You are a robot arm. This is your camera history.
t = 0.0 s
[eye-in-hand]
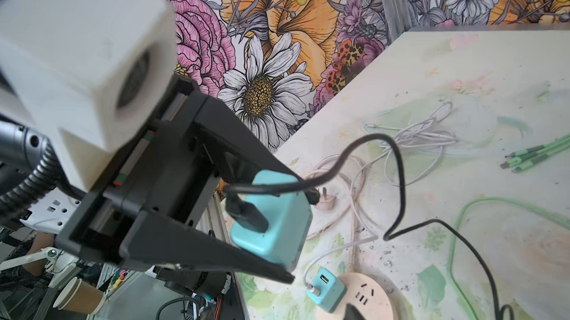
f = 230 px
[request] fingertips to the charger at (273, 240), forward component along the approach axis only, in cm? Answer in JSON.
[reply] {"result_cm": 2.4}
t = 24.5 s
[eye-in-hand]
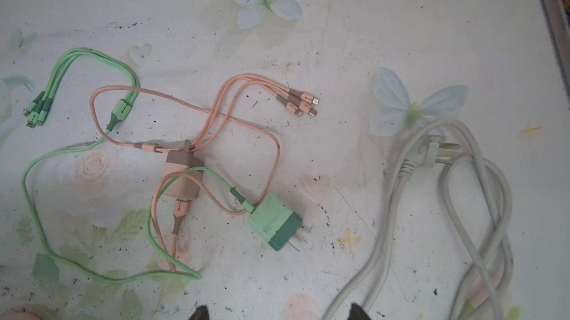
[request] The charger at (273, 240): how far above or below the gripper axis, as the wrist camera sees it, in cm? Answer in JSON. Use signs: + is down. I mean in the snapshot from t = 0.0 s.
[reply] {"down_cm": -1.8}
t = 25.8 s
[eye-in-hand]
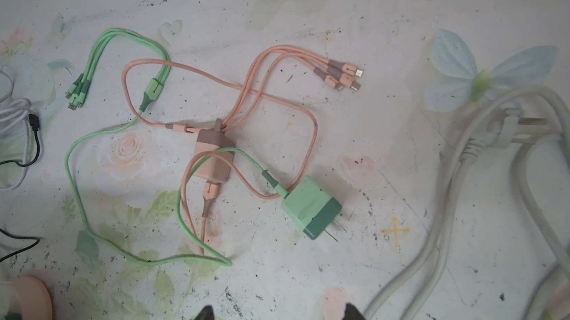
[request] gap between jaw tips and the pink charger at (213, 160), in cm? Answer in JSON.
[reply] {"result_cm": 16.5}
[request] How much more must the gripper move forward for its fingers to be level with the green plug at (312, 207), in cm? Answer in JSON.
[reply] {"result_cm": 12.0}
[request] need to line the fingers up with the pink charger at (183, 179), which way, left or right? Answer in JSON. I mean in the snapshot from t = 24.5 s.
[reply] {"result": "left"}
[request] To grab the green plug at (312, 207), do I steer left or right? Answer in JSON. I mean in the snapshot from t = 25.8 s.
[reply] {"result": "right"}
